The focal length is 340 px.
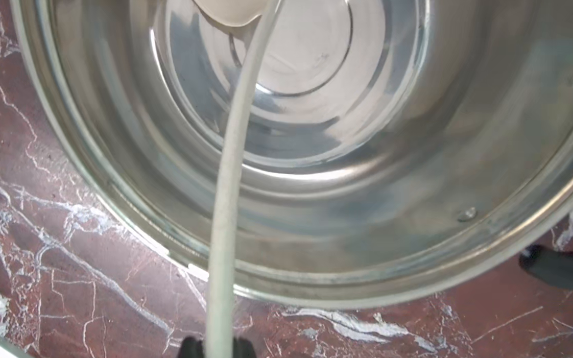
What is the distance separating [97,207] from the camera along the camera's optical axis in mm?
250

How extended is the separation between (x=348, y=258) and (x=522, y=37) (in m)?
0.137

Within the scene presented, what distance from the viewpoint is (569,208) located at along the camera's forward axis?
0.540 ft

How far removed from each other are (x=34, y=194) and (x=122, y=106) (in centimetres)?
13.7

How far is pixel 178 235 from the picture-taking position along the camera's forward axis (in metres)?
0.153

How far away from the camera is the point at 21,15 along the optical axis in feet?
0.376

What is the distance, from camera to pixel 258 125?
0.841 ft

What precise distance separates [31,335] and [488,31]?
0.385 metres

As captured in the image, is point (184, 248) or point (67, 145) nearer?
point (67, 145)

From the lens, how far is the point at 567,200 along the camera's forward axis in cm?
16.5

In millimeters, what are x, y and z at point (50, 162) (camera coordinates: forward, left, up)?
(237, 183, 12)

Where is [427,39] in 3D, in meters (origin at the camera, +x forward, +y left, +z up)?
(0.254, -0.093, 0.090)

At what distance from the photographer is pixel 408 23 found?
0.255 metres

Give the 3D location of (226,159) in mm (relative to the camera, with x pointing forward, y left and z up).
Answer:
(106, 19, 6)

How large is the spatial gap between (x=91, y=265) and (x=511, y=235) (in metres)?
0.271

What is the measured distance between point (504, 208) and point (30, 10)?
218 mm

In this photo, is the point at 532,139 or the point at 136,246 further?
the point at 136,246

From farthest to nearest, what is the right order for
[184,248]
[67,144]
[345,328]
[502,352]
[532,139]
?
[502,352] → [345,328] → [532,139] → [184,248] → [67,144]

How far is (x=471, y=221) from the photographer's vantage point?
0.181 m

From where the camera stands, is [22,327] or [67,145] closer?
[67,145]

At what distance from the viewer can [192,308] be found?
279 mm

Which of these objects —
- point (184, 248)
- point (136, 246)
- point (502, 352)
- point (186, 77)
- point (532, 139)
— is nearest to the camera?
point (184, 248)

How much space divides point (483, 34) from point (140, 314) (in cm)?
29.8
